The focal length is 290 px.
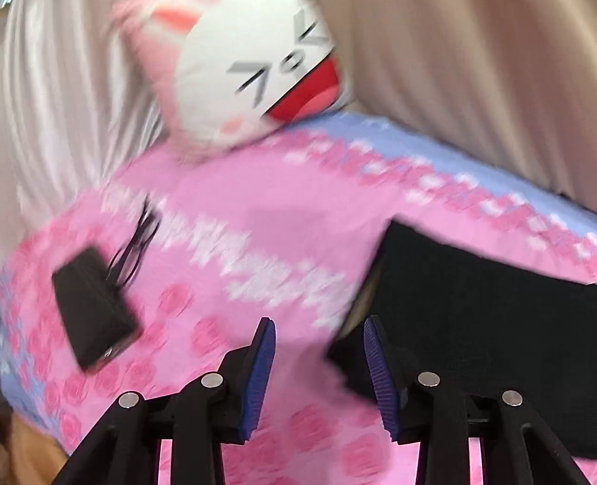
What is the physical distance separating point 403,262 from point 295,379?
0.458 ft

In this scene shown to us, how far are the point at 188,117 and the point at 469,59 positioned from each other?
459mm

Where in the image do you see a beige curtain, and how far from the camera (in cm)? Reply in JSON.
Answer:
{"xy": [503, 59], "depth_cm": 29.2}

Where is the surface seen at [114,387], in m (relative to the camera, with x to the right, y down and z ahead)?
(-0.160, 0.120, 0.183)

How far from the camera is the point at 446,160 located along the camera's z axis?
1.522 feet

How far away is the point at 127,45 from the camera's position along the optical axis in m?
0.34

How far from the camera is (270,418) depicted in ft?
0.58

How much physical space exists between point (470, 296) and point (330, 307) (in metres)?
0.13

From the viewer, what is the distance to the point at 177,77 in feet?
1.17

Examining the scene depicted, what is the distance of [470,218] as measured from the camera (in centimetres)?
34.7

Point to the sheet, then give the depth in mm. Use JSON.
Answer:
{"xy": [244, 231], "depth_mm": 320}

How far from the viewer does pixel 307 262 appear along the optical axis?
0.29 meters

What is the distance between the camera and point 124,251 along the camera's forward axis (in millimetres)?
298

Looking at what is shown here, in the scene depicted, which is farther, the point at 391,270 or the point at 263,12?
the point at 263,12

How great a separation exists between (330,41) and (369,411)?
57.5 centimetres

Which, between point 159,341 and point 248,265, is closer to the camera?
point 159,341

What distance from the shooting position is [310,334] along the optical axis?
22.8 centimetres

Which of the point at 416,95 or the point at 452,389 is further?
the point at 416,95

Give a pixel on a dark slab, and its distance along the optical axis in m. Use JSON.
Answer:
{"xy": [503, 360], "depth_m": 0.186}

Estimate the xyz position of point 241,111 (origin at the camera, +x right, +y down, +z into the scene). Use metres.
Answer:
(-0.093, -0.208, 0.418)
